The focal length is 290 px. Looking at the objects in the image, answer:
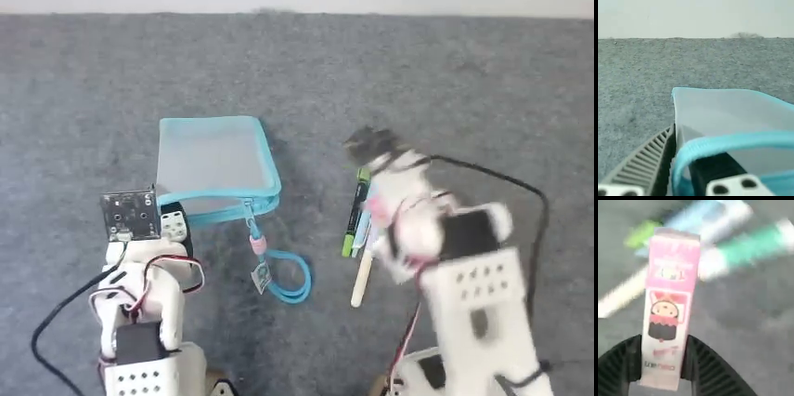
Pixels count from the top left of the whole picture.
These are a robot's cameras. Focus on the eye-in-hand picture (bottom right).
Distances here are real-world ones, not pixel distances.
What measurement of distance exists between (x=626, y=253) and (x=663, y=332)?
0.122m

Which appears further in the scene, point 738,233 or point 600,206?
point 738,233

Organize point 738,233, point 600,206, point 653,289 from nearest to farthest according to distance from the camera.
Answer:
1. point 653,289
2. point 600,206
3. point 738,233

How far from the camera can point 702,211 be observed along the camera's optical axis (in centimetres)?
21.5

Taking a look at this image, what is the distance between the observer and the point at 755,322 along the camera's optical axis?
0.807 feet

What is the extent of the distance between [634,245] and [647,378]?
0.397 feet

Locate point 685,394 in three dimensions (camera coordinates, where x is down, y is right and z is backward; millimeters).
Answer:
(81, -9, -242)

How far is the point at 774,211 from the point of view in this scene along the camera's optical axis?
9.21 inches

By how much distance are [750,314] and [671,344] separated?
140mm

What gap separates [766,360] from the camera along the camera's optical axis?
0.833ft

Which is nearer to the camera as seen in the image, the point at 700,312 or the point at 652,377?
the point at 652,377

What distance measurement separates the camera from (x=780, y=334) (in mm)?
252

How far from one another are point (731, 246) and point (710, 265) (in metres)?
0.021

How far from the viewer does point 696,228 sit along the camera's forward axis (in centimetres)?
21.8

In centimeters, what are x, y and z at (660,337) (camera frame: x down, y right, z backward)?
(1.6, -1.4, -11.4)

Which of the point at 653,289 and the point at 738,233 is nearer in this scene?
the point at 653,289

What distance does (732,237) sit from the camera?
231mm

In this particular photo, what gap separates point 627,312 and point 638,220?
7.1 cm

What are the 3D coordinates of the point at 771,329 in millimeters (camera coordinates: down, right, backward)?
(27, 64, -250)

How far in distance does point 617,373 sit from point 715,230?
14.8 cm

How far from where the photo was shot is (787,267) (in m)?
0.243

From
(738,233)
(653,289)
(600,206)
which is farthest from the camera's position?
(738,233)

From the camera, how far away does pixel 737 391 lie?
9.5 cm
